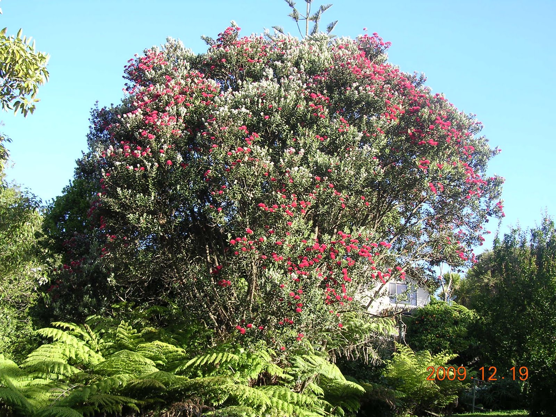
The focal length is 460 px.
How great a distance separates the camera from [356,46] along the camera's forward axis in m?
11.2

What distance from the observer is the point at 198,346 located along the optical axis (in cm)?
898

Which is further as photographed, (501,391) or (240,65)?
(501,391)

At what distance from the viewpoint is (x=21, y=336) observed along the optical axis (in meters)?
9.80

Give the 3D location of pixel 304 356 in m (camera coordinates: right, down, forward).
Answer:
(0.48, 2.62, 8.12)

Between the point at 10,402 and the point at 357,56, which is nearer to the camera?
the point at 10,402

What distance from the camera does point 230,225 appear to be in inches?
344

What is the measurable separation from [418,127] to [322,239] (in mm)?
3745

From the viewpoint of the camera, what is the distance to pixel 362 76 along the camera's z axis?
10.3m

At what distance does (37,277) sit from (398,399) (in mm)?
8476

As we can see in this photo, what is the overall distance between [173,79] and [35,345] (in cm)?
631

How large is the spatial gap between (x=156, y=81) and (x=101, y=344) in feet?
18.3

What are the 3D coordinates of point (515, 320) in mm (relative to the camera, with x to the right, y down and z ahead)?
(4959, 2329, 9578)

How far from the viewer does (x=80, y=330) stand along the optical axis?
8508 millimetres

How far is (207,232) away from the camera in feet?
31.6

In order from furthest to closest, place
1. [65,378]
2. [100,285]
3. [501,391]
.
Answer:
1. [501,391]
2. [100,285]
3. [65,378]

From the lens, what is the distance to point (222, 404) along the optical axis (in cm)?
772

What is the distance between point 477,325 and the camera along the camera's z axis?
1034 cm

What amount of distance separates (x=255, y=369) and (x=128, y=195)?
12.6 ft

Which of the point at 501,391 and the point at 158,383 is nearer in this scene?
the point at 158,383

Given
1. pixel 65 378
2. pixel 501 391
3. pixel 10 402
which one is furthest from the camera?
pixel 501 391

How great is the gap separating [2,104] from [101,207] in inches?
121

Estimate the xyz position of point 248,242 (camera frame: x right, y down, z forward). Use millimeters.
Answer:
(-510, 575, 7879)
